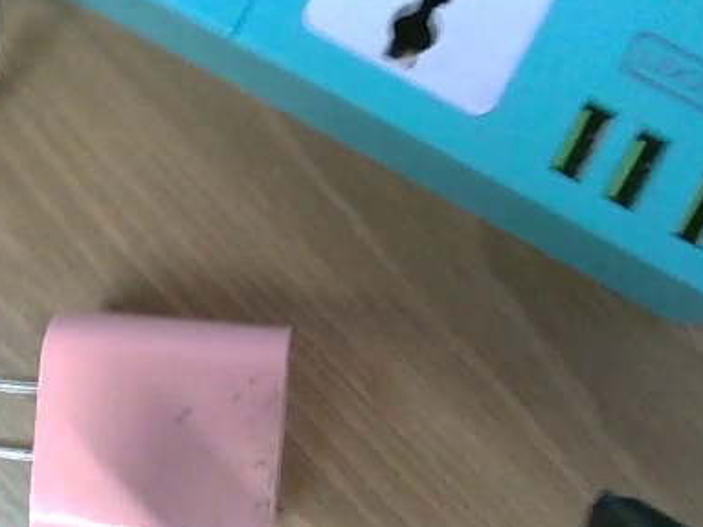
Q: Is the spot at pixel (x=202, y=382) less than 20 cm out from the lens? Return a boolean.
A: True
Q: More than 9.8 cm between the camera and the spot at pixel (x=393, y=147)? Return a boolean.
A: True
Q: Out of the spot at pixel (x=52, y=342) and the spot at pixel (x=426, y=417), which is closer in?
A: spot at pixel (x=52, y=342)
